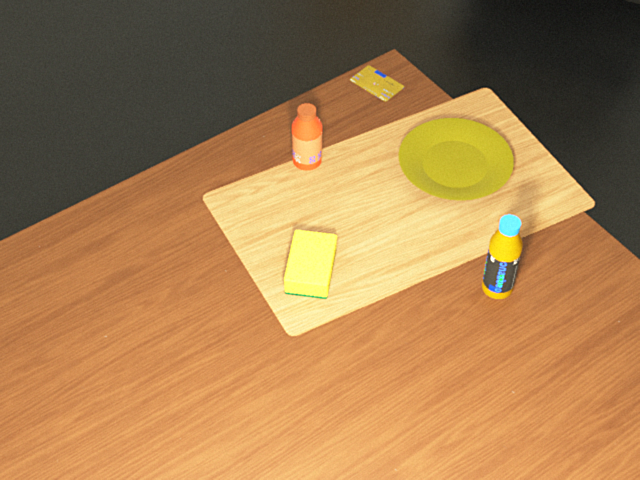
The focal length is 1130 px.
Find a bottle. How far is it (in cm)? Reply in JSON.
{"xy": [503, 258], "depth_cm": 164.1}
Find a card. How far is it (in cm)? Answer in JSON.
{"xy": [377, 83], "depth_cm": 202.5}
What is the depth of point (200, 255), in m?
1.768
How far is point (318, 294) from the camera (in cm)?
170.4
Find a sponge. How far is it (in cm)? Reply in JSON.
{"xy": [310, 264], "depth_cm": 170.9}
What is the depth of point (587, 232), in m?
1.801
